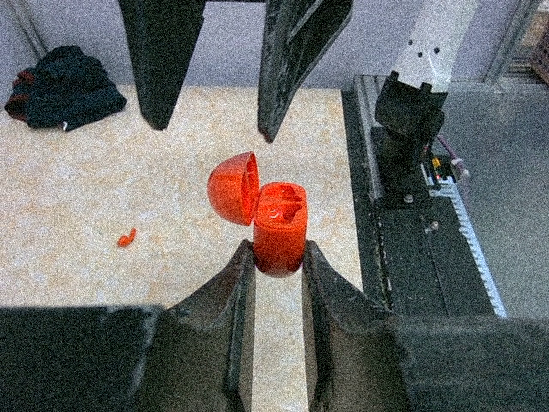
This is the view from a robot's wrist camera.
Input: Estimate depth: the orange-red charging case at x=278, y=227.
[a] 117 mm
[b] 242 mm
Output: a
